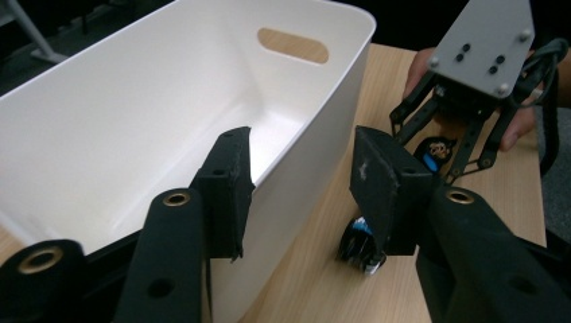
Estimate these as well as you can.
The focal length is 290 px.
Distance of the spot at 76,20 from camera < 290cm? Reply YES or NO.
YES
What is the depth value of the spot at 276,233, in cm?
about 19.7cm
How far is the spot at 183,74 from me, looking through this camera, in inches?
about 12.0in
